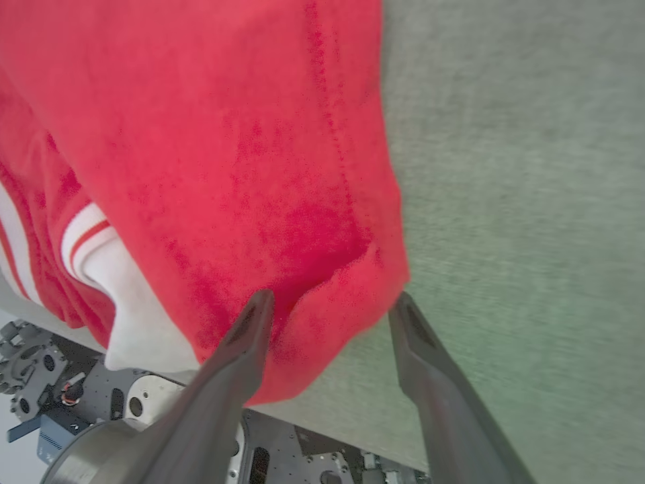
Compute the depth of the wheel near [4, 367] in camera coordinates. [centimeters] That's 41.2 centimeters.
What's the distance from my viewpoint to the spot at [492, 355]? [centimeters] Roughly 10.7 centimeters from the viewpoint.
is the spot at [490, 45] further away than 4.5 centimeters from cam Yes
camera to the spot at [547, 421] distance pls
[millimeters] I'd say 104 millimeters.
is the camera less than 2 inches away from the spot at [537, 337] No
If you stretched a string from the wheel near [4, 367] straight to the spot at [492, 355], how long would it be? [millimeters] About 568 millimeters apart.
